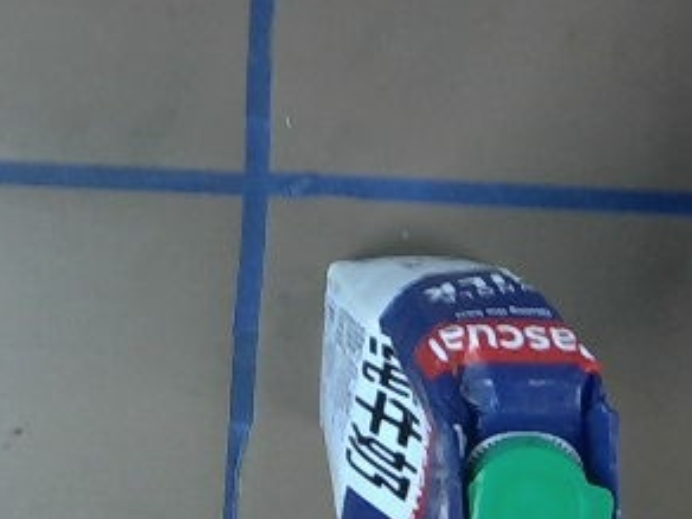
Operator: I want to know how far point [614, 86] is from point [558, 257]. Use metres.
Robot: Around 0.074 metres, point to point.
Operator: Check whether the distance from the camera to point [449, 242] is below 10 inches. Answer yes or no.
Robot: no
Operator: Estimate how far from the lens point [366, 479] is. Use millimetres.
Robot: Its depth is about 351 millimetres.
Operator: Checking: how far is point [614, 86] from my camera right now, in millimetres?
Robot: It's roughly 453 millimetres from the lens.
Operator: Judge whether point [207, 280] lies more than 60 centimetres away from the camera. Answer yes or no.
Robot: no
